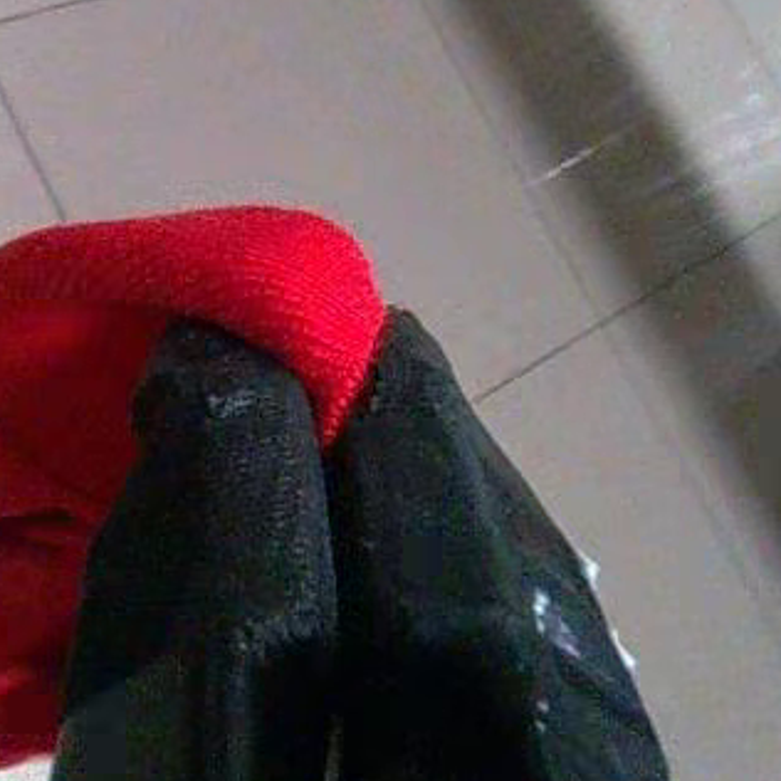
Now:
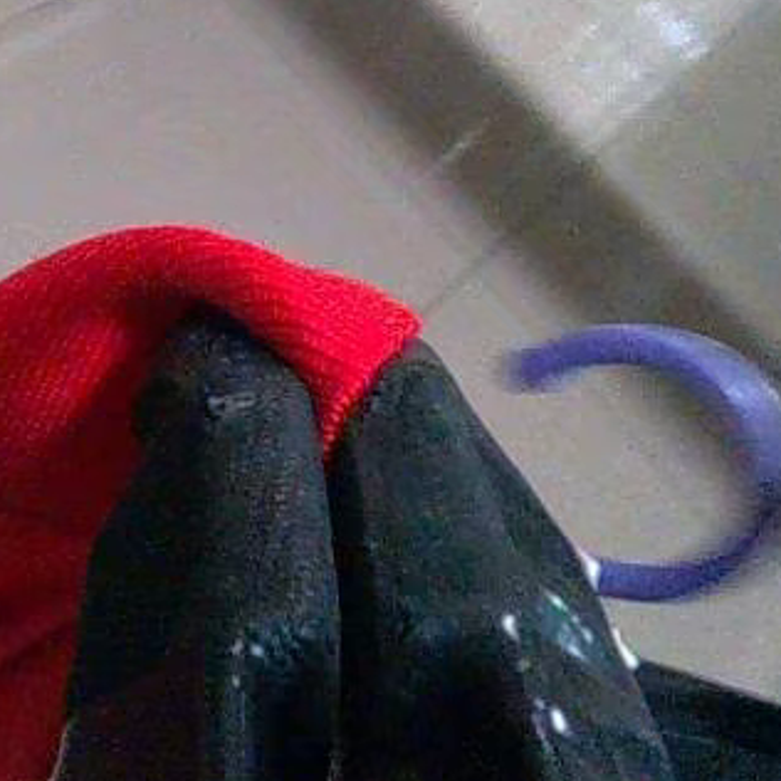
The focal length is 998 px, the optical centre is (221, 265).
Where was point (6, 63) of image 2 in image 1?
[188, 15]
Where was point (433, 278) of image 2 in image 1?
[556, 322]
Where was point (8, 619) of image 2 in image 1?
moved
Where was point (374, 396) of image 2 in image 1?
on the gripper
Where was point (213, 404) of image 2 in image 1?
on the gripper
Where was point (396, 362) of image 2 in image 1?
on the gripper
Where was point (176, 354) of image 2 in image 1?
on the gripper
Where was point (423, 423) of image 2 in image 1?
on the gripper
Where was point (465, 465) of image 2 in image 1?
on the gripper
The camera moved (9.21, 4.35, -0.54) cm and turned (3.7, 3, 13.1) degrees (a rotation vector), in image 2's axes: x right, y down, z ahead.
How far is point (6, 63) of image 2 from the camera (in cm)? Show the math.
In image 1: (188, 15)
Lens distortion: small
Without the rotation = (188, 15) rotated by (-3.7, -3, -13.1) degrees = (89, 101)
Parallax in x = 89 − 6 = 83 px
Pixels from centre = 89 − 221 = -132 px
Depth = (focal length × move right − pixels from centre × move ahead) ÷ parallax = (998 × 9.21 − (-132) × (-0.54)) ÷ 83 = (9191.58 − 71.28) ÷ 83 = 9120.3 ÷ 83 = 109.9 cm
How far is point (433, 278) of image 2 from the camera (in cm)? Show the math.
In image 1: (556, 322)
Lens distortion: small
Without the rotation = (556, 322) rotated by (-3.7, -3, -13.1) degrees = (512, 314)
Parallax in x = 512 − 433 = 79 px
Pixels from centre = 512 − 221 = 291 px
Depth = (focal length × move right − pixels from centre × move ahead) ÷ parallax = (998 × 9.21 − 291 × (-0.54)) ÷ 79 = (9191.58 − (-157.14)) ÷ 79 = 9348.72 ÷ 79 = 118.3 cm
